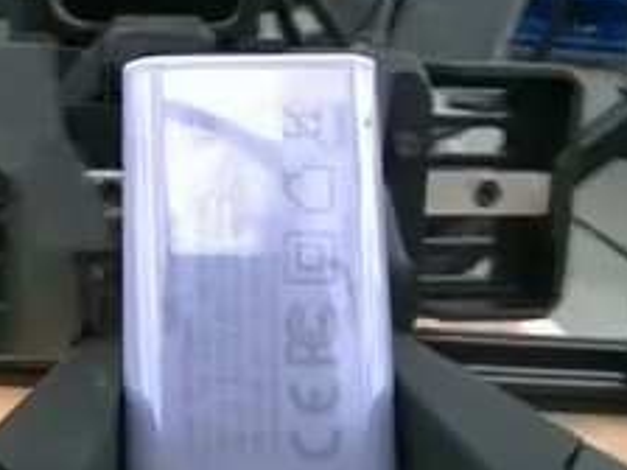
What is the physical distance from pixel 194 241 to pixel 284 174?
1.1 cm

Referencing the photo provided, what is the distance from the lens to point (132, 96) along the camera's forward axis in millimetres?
91

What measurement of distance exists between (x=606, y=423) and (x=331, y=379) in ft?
1.759

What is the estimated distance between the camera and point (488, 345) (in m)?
0.619

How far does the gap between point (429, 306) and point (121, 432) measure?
0.412 feet

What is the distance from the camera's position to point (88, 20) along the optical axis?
19.0 centimetres

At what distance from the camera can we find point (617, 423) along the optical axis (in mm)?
591

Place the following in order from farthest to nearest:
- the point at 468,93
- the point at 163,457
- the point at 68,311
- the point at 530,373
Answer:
1. the point at 530,373
2. the point at 468,93
3. the point at 68,311
4. the point at 163,457

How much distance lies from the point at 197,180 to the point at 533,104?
5.21 inches

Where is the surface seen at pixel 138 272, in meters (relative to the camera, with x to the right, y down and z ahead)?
(-0.018, 0.004, 0.089)

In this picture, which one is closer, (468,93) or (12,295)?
(12,295)

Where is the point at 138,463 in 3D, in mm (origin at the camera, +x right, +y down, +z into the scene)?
(-17, 22, 86)

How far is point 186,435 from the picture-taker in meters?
0.086

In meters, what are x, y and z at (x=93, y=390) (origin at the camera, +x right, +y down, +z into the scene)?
(-0.021, 0.015, 0.086)

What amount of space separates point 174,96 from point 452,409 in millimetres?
40

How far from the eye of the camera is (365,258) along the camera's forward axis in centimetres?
9.3

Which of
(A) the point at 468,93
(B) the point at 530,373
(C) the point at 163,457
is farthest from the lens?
(B) the point at 530,373

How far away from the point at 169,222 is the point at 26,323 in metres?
0.041

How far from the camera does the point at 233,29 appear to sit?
20.0 centimetres

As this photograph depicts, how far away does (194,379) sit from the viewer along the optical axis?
0.087 m

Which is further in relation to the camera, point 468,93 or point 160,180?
point 468,93

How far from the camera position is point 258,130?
3.61 inches

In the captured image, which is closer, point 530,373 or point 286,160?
point 286,160
